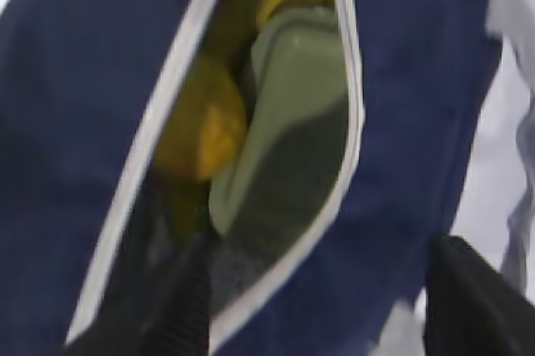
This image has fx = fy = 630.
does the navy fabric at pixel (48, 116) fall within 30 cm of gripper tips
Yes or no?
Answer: Yes
